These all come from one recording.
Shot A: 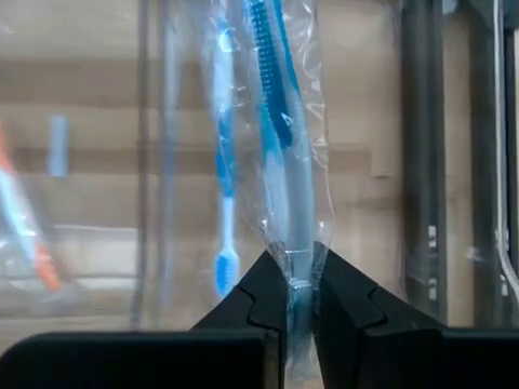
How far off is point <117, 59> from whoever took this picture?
About 0.230 m.
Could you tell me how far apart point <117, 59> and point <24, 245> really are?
About 0.132 m.
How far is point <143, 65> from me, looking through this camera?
About 0.232 m.
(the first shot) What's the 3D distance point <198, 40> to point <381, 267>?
About 0.202 m.
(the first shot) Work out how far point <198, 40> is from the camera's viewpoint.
About 0.235 m.
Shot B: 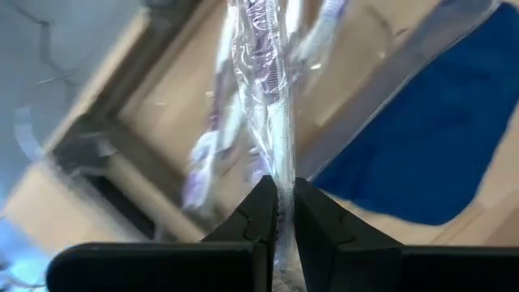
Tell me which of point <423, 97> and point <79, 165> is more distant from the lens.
Point <79, 165>.
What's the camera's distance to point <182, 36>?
About 0.248 m.
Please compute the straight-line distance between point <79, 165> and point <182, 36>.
About 0.165 m.
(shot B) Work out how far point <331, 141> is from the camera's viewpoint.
About 0.237 m.
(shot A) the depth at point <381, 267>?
About 0.250 m.
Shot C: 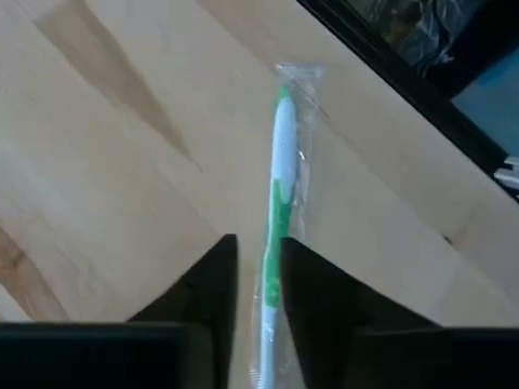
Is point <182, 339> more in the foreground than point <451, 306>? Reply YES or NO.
YES.
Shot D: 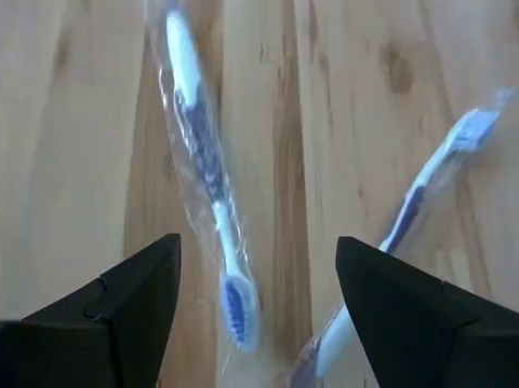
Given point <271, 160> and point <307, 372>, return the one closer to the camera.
Point <307, 372>.
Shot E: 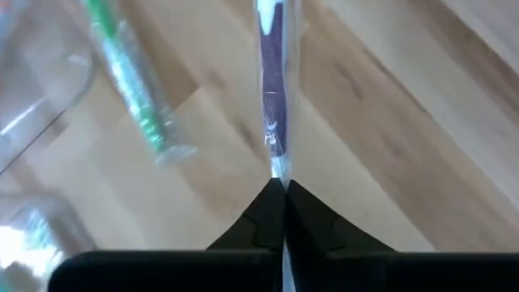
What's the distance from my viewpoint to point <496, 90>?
About 0.139 m.
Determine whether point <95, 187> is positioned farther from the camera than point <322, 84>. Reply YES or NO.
YES.
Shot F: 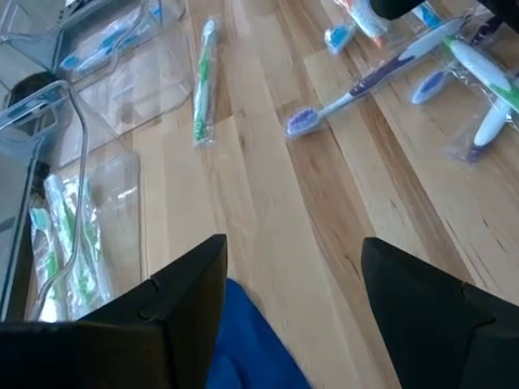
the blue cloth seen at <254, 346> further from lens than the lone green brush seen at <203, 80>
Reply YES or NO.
NO.
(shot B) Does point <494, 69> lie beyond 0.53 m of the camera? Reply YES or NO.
NO.
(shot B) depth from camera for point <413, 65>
About 0.222 m.
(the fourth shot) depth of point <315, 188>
About 0.187 m.
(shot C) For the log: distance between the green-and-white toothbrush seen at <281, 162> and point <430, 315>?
About 0.115 m.
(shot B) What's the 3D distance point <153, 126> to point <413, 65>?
About 0.247 m.
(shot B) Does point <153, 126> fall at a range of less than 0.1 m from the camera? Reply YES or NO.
NO.
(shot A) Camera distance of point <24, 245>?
About 0.221 m.
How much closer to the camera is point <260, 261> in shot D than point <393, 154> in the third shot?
0.051 m.
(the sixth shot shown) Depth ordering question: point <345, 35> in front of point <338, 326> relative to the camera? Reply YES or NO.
NO.
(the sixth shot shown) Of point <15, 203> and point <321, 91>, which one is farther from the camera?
Point <15, 203>.
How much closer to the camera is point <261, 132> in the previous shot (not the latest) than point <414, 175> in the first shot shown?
0.080 m.
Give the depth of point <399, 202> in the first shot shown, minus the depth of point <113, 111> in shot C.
0.068 m.
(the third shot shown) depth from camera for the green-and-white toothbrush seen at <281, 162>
About 0.196 m.
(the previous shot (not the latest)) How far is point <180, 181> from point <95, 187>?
About 0.062 m.
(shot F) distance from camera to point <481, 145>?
About 0.243 m.
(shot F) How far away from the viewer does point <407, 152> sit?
About 0.270 m.
